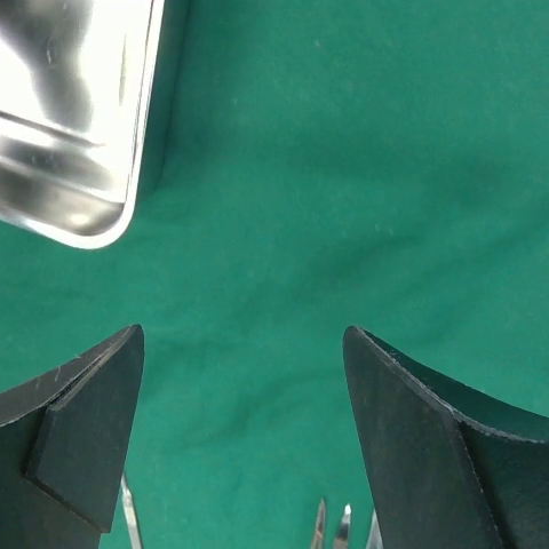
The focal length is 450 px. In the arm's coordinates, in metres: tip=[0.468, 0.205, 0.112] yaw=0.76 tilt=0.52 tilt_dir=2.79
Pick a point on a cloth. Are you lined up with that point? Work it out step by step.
Cloth: pixel (383, 166)
Spot straight below the gripper: (289, 244)
Gap right in the picture ≈ 0.042 m
Gap up in the picture ≈ 0.041 m
Picture right, in the arm's axes = (cos(yaw), sin(yaw)) = (cos(0.76), sin(0.76)) = (0.725, 0.689)
Picture up, in the arm's axes = (-sin(yaw), cos(yaw)) = (-0.689, 0.725)
Move = gap right × picture right + gap up × picture up = 0.042 × (0.725, 0.689) + 0.041 × (-0.689, 0.725) = (0.002, 0.059) m
Goal = tip + move = (0.468, 0.205) + (0.002, 0.059) = (0.470, 0.264) m
Length of the move = √(0.002² + 0.059²) = 0.059 m
Lined up (within 0.02 m)? 0.059 ≥ 0.02, so no
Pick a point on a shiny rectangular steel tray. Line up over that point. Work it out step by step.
Shiny rectangular steel tray: pixel (13, 105)
Spot straight below the gripper: (289, 244)
Gap right in the picture ≈ -0.150 m
Gap up in the picture ≈ 0.066 m
Picture right, in the arm's axes = (cos(yaw), sin(yaw)) = (cos(0.76), sin(0.76)) = (0.725, 0.689)
Picture up, in the arm's axes = (-sin(yaw), cos(yaw)) = (-0.689, 0.725)
Move = gap right × picture right + gap up × picture up = -0.150 × (0.725, 0.689) + 0.066 × (-0.689, 0.725) = (-0.154, -0.055) m
Goal = tip + move = (0.468, 0.205) + (-0.154, -0.055) = (0.314, 0.150) m
Length of the move = √((-0.154)² + (-0.055)²) = 0.164 m
Already lined up (within 0.02 m)? 0.164 ≥ 0.02, so no
